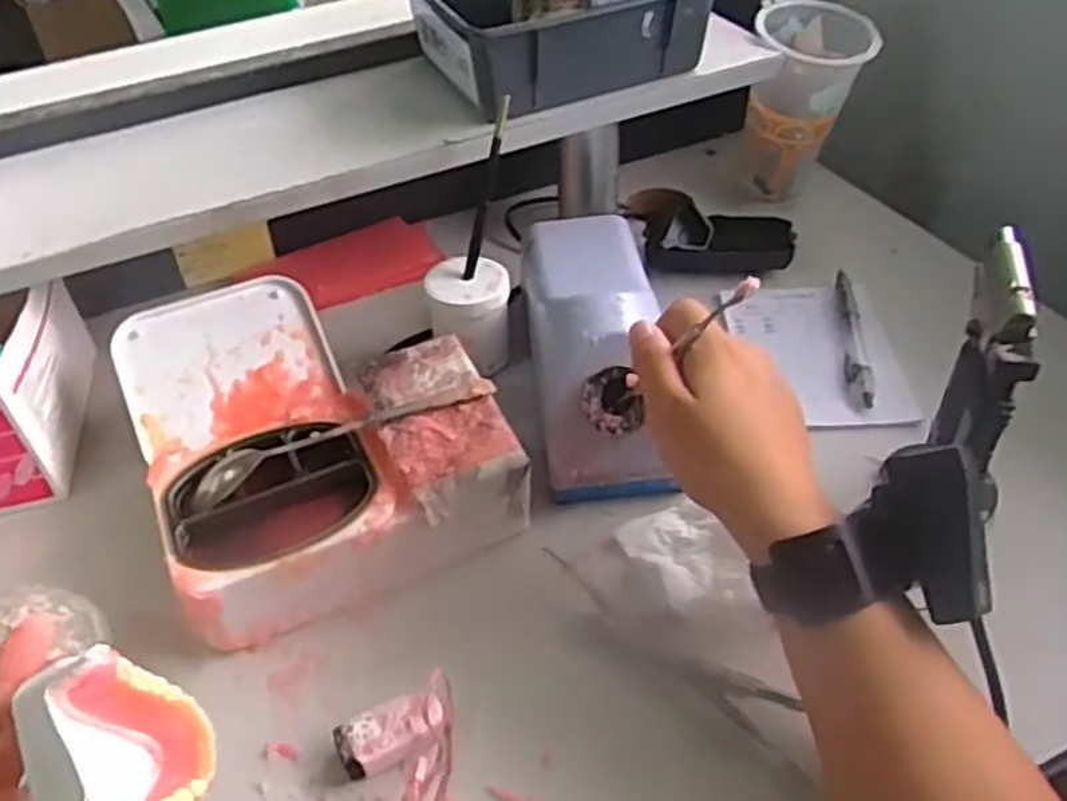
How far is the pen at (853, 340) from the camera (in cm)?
61.0
